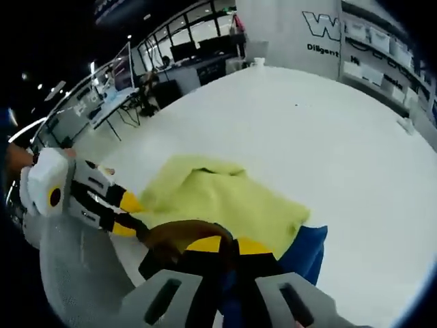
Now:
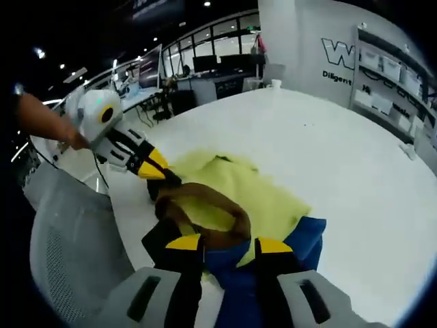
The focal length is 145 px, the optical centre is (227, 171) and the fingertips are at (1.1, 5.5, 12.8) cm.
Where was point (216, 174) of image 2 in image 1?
[197, 189]
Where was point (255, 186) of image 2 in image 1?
[244, 196]
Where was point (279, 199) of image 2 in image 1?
[273, 207]
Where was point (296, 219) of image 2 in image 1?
[295, 229]
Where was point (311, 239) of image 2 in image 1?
[311, 250]
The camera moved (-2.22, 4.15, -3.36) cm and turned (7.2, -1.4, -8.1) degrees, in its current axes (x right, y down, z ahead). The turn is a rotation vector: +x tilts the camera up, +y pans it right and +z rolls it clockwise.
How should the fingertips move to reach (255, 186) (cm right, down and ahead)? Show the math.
In image 1: (244, 196)
Lens distortion: small
Without the rotation = (244, 196) rotated by (-7.2, 1.4, 8.1) degrees = (243, 218)
Shift in y = 218 − 186 = 32 px
Pixels from centre = 218 − 171 = 47 px
Depth = (focal length × move down − pixels from centre × move ahead) ÷ shift = (145 × 4.15 − 47 × (-3.36)) ÷ 32 = (601.75 − (-157.92)) ÷ 32 = 759.67 ÷ 32 = 23.7 cm
Right of the camera ≈ 4.8 cm
Down from the camera ≈ 2.6 cm
From the fingertips = (right, down, depth) − fingertips = (4.8, 2.6, 23.7) − (1.1, 5.5, 12.8) = (3.7, -2.9, 10.9) cm
Is that point where the fingertips would close? no
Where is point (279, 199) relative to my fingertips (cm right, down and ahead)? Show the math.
In image 1: (273, 207)
Lens distortion: small
Without the rotation = (273, 207) rotated by (-7.2, 1.4, 8.1) degrees = (272, 234)
Shift in y = 234 − 199 = 35 px
Pixels from centre = 234 − 171 = 63 px
Depth = (focal length × move down − pixels from centre × move ahead) ÷ shift = (145 × 4.15 − 63 × (-3.36)) ÷ 35 = (601.75 − (-211.68)) ÷ 35 = 813.43 ÷ 35 = 23.2 cm
Right of the camera ≈ 9.0 cm
Down from the camera ≈ 4.8 cm
From the fingertips = (right, down, depth) − fingertips = (9.0, 4.8, 23.2) − (1.1, 5.5, 12.8) = (7.9, -0.7, 10.4) cm
Is that point where the fingertips would close? no
